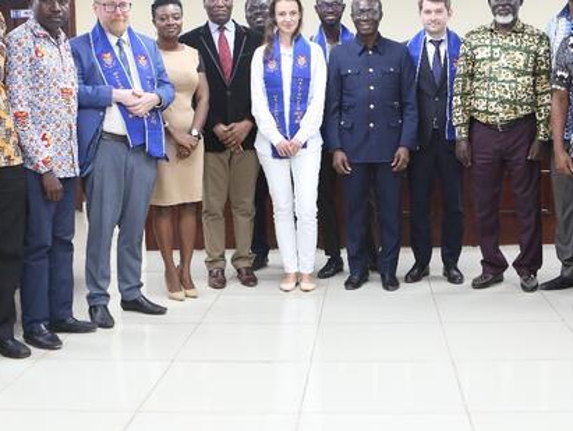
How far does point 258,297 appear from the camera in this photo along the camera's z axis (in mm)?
4553

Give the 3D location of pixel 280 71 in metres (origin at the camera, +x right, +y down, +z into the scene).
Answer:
(-0.03, -0.78, 4.44)

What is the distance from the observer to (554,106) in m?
4.11

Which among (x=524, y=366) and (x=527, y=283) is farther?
(x=527, y=283)

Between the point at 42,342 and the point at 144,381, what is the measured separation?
0.68 metres

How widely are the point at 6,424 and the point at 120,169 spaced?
147cm

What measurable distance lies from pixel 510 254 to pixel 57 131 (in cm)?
326

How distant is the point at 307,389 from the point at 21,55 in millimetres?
1800

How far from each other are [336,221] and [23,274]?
216 centimetres

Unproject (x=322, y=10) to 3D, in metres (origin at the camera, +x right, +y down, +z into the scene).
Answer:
(0.22, -1.26, 4.98)

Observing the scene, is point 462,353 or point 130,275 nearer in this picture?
point 462,353

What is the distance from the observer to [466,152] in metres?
4.52

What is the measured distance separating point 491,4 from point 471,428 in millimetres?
2528

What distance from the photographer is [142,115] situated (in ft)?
12.9

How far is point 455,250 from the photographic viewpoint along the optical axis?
16.0ft

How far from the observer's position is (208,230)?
4.78m

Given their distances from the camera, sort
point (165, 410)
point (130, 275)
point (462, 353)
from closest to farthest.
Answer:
1. point (165, 410)
2. point (462, 353)
3. point (130, 275)

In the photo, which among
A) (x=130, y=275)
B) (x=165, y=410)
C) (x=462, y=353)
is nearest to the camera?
(x=165, y=410)

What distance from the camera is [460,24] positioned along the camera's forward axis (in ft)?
28.8

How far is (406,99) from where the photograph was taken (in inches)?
177

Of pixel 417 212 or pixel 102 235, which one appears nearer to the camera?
pixel 102 235

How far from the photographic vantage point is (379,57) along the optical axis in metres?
4.47

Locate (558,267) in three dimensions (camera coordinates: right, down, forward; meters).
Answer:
(1.72, 0.33, 5.12)
